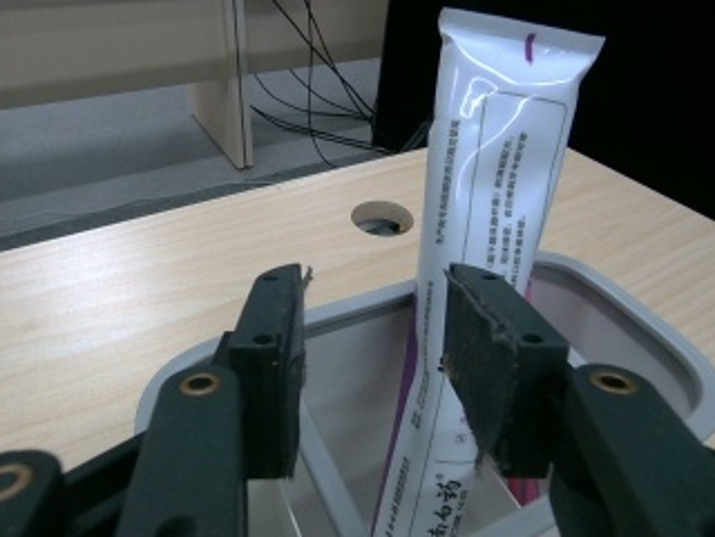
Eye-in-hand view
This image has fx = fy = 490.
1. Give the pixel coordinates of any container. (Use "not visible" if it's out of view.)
[646, 325]
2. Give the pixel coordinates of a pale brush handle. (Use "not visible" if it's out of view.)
not visible
